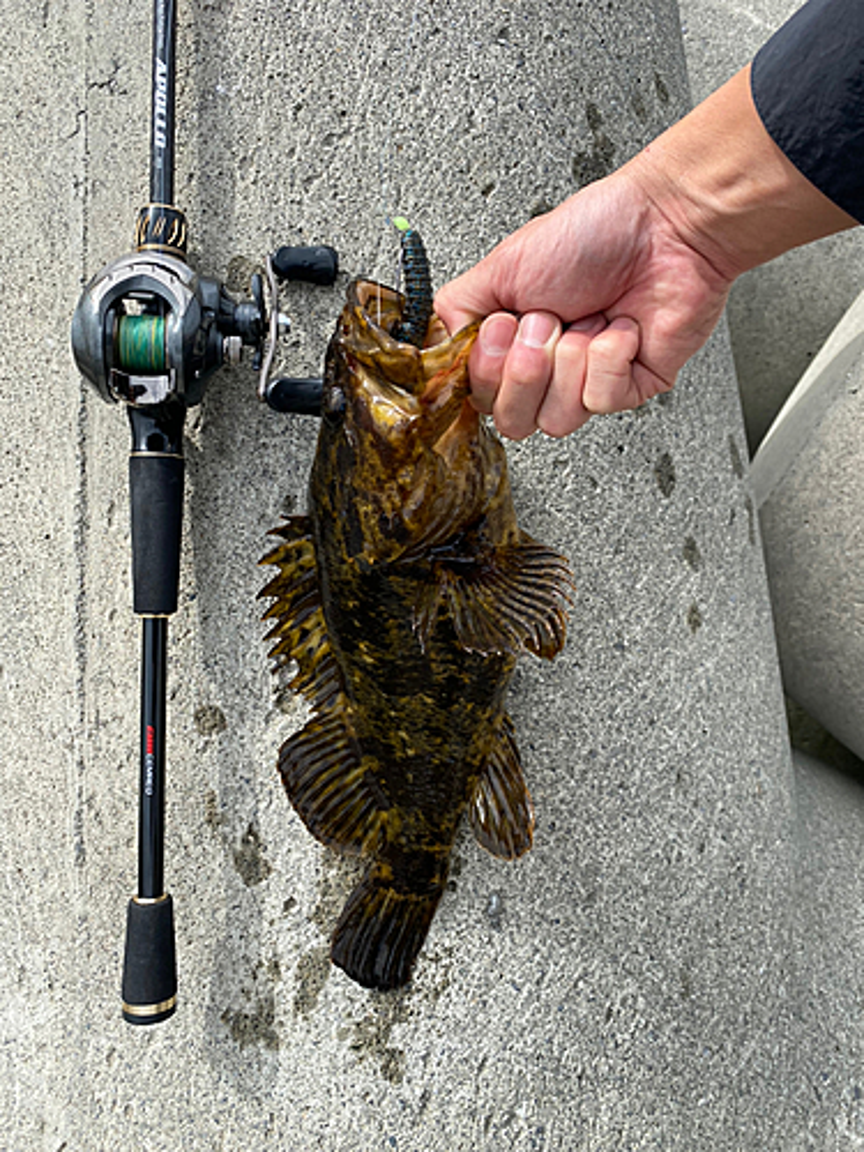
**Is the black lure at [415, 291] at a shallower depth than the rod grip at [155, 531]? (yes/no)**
yes

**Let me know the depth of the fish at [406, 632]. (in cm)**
49.0 centimetres

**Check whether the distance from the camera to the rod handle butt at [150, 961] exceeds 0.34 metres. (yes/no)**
yes

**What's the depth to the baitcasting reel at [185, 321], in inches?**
19.6 inches

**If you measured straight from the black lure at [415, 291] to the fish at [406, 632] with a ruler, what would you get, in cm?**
13.4 centimetres

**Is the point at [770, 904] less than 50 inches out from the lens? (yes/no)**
yes

